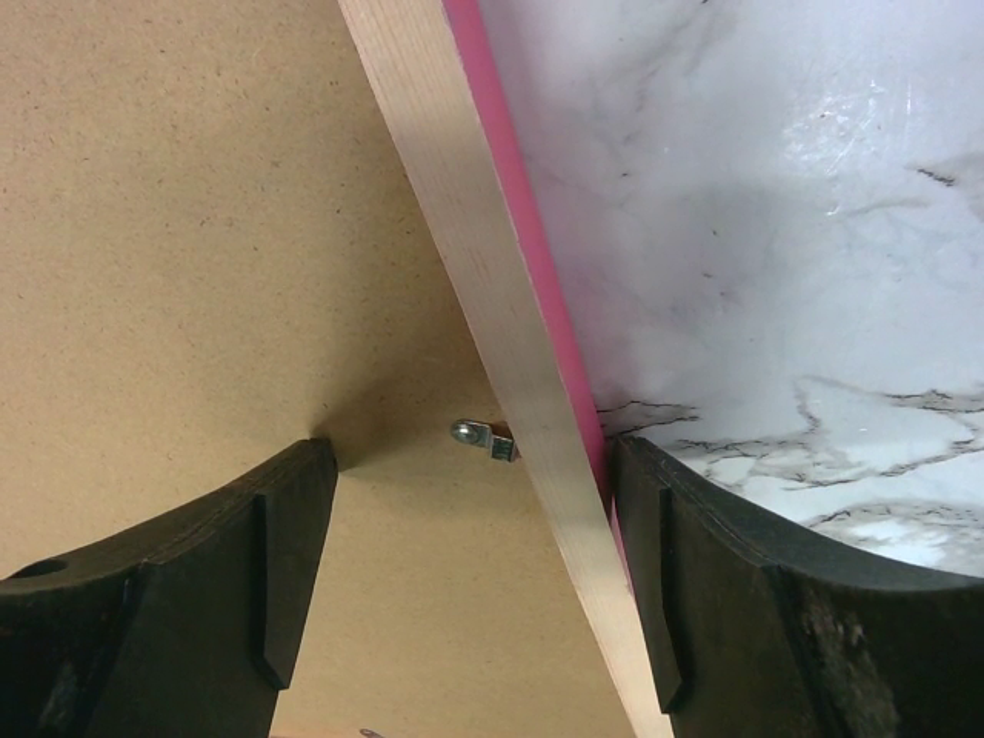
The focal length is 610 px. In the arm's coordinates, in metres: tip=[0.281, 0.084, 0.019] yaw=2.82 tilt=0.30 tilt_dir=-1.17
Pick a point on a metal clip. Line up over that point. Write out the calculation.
Metal clip: pixel (466, 431)
Going straight down, the gripper lands at: (472, 450)
Offset right in the image ~ 0.000 m
Offset up in the image ~ 0.007 m
Image right, in the arm's axes = (cos(yaw), sin(yaw)) = (cos(2.82), sin(2.82)) = (-0.949, 0.316)
Image up, in the arm's axes = (-sin(yaw), cos(yaw)) = (-0.316, -0.949)
Move = offset right * image right + offset up * image up = 0.000 * (-0.949, 0.316) + 0.007 * (-0.316, -0.949) = (-0.002, -0.007) m
Goal = tip + move = (0.281, 0.084) + (-0.002, -0.007) = (0.279, 0.077) m
Distance to move = sqrt((-0.002)**2 + (-0.007)**2) = 0.007 m
Already lined up (within 0.02 m)? 0.007 < 0.02, so yes
